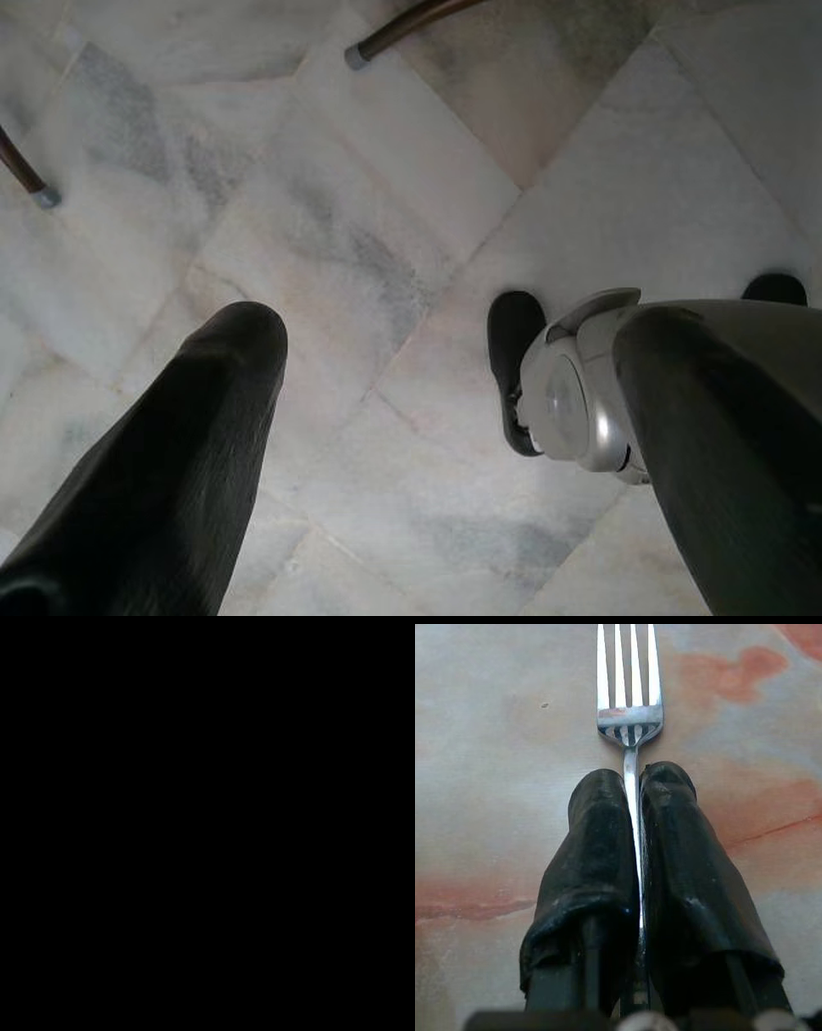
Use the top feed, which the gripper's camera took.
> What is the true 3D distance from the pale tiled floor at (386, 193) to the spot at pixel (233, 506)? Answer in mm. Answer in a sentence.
The pale tiled floor at (386, 193) and the spot at pixel (233, 506) are 555 millimeters apart.
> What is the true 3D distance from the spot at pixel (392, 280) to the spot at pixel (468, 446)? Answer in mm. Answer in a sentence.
The spot at pixel (392, 280) and the spot at pixel (468, 446) are 217 millimeters apart.
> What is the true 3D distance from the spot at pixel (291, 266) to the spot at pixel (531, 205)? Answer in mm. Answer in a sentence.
The spot at pixel (291, 266) and the spot at pixel (531, 205) are 287 millimeters apart.
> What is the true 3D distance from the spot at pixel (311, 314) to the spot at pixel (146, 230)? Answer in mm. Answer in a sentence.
The spot at pixel (311, 314) and the spot at pixel (146, 230) are 225 millimeters apart.
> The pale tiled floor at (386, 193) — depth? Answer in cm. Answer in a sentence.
The depth of the pale tiled floor at (386, 193) is 61 centimeters.
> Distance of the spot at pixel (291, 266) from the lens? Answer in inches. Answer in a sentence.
The distance from the camera to the spot at pixel (291, 266) is 24 inches.
